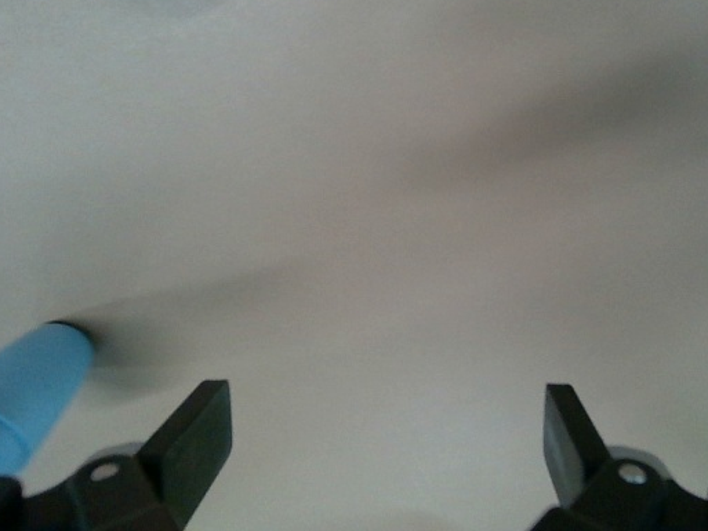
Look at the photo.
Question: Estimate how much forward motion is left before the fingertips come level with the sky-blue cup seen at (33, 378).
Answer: approx. 23.1 cm

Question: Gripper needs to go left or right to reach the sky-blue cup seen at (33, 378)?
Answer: left

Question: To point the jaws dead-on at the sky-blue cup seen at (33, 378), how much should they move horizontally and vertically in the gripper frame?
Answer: left: 28.7 cm, down: 10.2 cm

